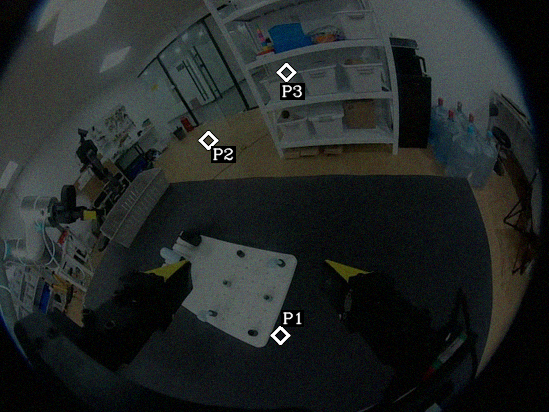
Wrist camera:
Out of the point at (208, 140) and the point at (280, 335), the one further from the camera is the point at (208, 140).
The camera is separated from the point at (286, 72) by 125 centimeters.
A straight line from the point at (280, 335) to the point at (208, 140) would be 335 centimeters long.
